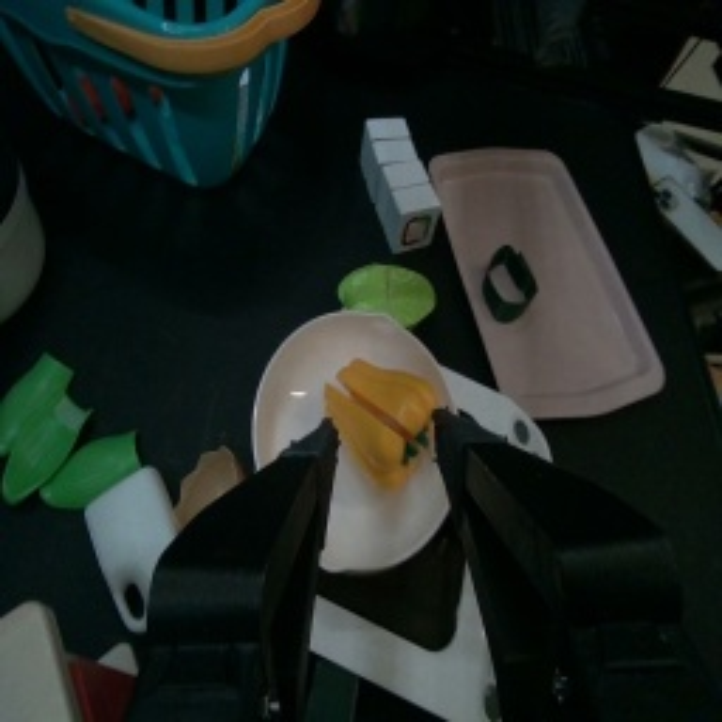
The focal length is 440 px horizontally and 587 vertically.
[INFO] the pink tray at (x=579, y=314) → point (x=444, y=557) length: 23.6 cm
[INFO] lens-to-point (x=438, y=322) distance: 36.4 cm
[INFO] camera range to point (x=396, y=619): 24.1 cm
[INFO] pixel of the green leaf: (x=390, y=291)
